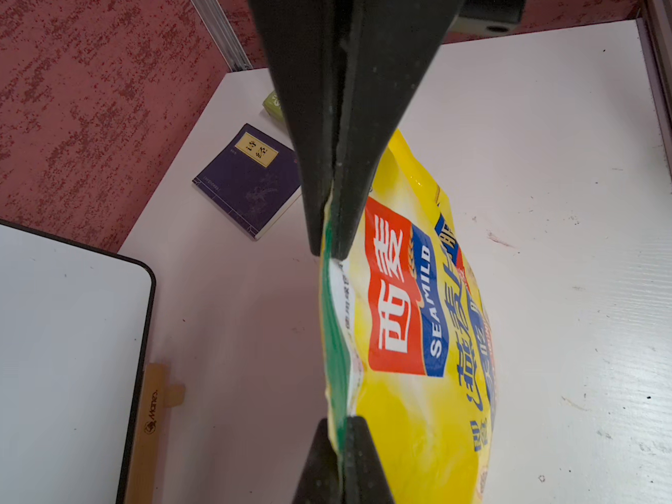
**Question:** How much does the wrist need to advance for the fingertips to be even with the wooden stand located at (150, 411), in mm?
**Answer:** Approx. 160 millimeters.

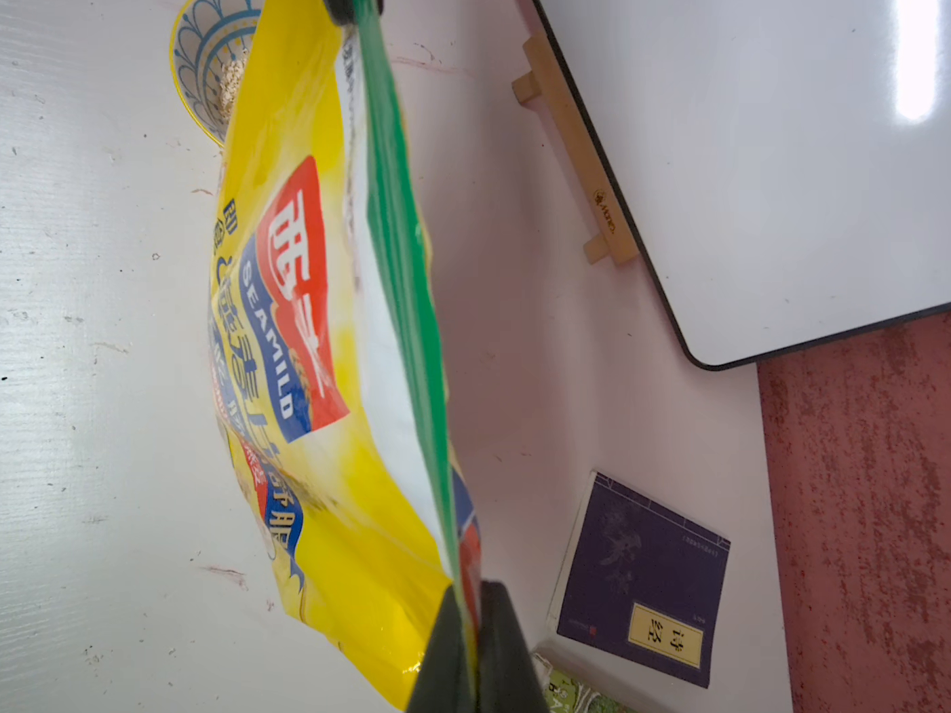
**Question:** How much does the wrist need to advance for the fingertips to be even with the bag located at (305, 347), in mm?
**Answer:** Approx. 51 millimeters.

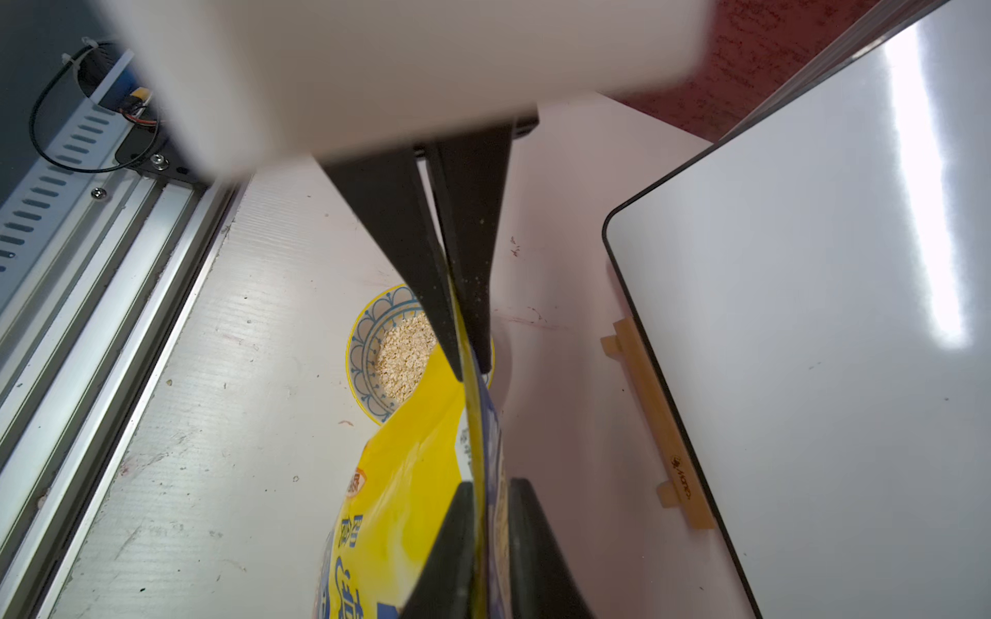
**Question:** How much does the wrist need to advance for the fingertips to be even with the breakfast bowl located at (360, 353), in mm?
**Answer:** Approx. 174 millimeters.

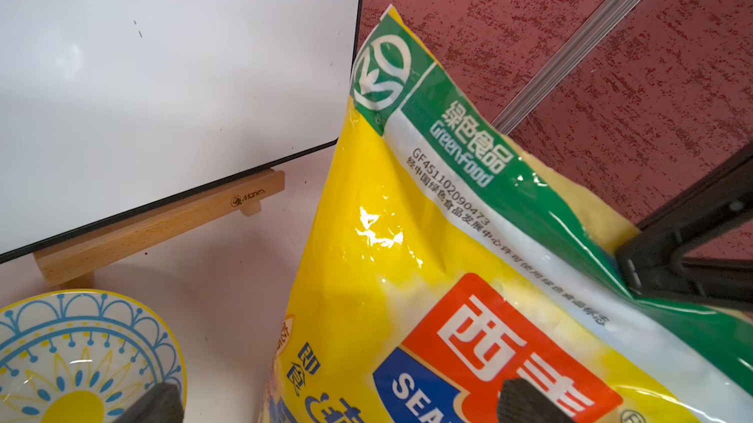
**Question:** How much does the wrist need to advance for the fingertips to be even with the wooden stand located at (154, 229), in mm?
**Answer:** Approx. 151 millimeters.

